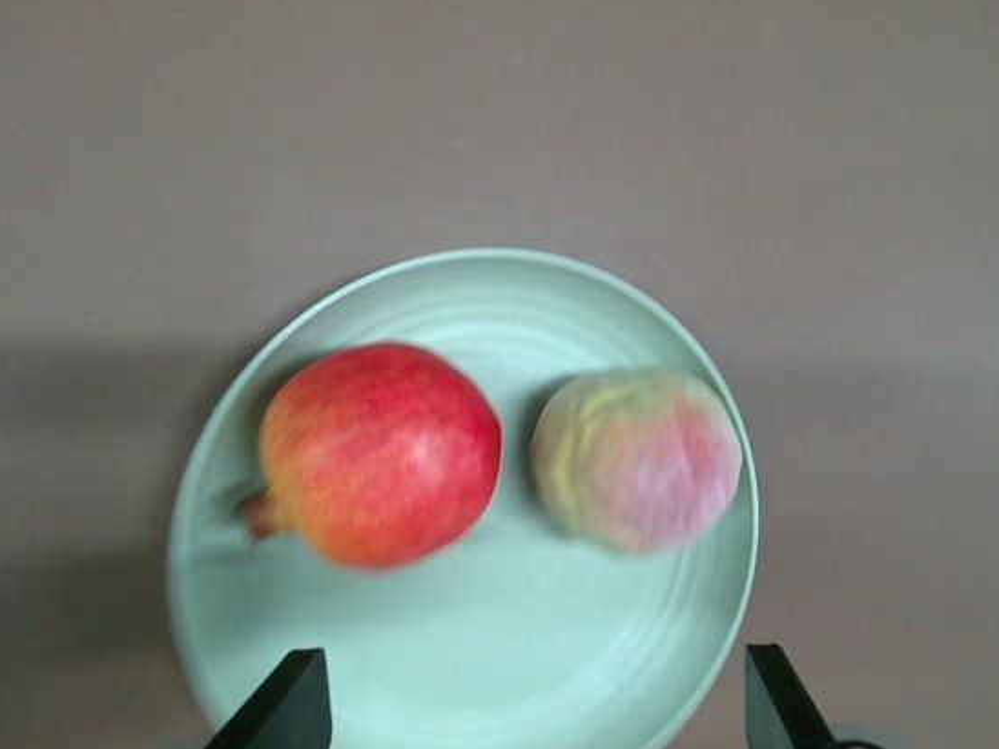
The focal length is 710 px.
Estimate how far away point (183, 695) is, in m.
0.257
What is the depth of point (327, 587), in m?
0.266
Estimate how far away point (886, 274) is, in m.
0.359
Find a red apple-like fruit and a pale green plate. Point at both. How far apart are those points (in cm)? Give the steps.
Red apple-like fruit: pixel (378, 452), depth ~ 21.8 cm
Pale green plate: pixel (489, 737), depth ~ 29.0 cm
Offset in the image plane ~ 12.5 cm
Depth offset = 29.0 - 21.8 = 7.2 cm
Straight-line distance = sqrt(offset in the image plane**2 + depth offset**2) = sqrt(12.5**2 + 7.2**2) = 14.4 cm
